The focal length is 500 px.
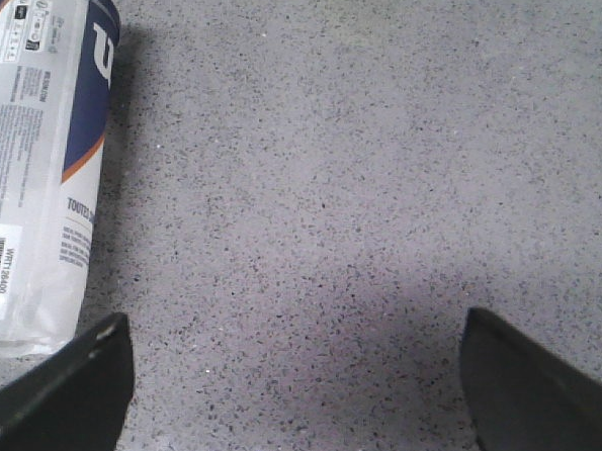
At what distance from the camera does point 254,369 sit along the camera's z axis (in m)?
0.279

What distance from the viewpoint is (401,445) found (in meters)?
0.268

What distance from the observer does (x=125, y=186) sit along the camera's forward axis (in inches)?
12.55

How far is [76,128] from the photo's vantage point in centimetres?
27.2

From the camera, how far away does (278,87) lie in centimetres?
35.1

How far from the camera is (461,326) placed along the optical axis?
29.1cm

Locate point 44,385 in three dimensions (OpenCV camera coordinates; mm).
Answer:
(-42, 26, 83)

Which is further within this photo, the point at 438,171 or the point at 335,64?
the point at 335,64

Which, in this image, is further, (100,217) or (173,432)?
(100,217)

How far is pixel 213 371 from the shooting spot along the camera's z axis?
278 millimetres

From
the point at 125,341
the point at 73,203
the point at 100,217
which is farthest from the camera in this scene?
the point at 100,217

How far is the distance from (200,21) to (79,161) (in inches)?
6.40

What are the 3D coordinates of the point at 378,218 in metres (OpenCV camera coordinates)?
(0.049, -0.004, 0.315)

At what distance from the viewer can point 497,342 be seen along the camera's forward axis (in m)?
0.095

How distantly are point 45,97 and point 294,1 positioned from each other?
8.05 inches

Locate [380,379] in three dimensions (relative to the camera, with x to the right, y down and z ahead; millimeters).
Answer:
(44, 85, 279)

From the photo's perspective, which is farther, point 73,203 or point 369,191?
point 369,191

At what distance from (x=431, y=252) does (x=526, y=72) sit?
161 millimetres

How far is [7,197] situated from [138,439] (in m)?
0.139

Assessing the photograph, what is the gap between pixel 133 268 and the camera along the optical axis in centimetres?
29.9

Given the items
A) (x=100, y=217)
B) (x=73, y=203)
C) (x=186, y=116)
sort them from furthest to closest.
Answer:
(x=186, y=116) → (x=100, y=217) → (x=73, y=203)

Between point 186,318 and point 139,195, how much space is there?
0.086 meters

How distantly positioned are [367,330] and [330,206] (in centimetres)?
8.0
